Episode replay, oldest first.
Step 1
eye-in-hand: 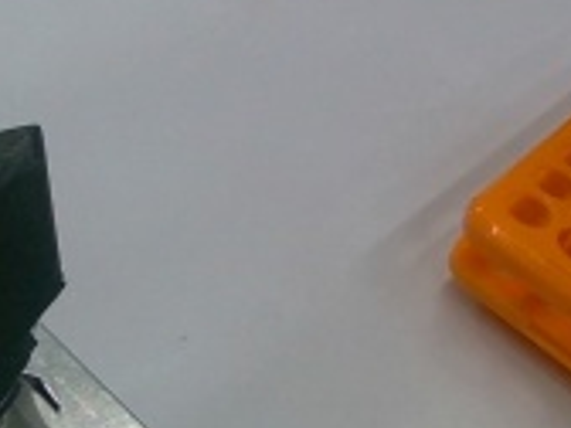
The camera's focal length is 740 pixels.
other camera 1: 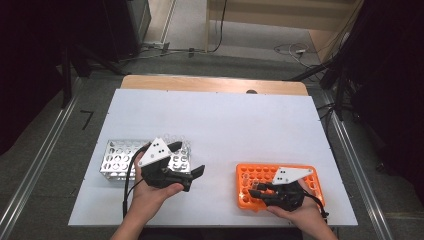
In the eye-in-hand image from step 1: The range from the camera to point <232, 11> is 42 cm.
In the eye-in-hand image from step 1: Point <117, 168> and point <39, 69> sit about 8 cm from each other.
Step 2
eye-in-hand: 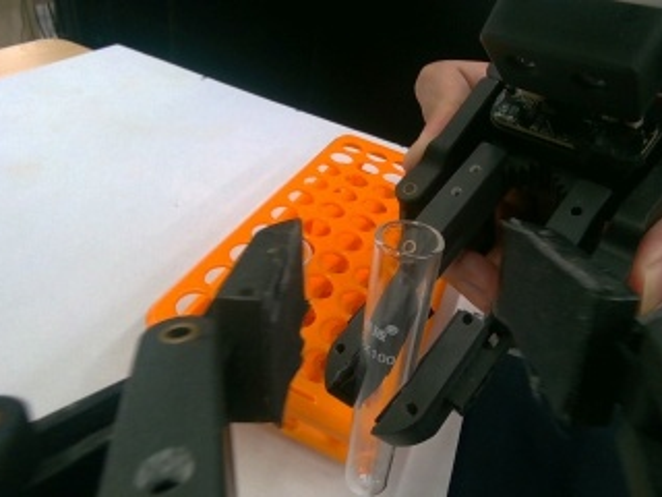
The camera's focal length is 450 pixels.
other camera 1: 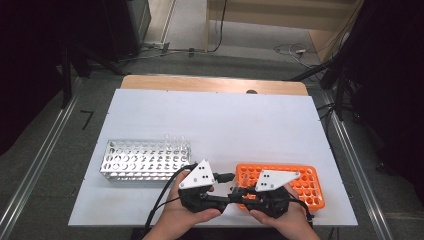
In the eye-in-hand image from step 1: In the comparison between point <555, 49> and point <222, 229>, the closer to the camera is point <222, 229>.
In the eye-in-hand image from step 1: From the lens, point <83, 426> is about 21 cm away.
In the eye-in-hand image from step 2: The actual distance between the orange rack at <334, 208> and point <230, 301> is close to 23 cm.
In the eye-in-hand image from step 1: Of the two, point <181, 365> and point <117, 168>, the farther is point <117, 168>.
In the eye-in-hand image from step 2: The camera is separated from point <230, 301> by 7 cm.
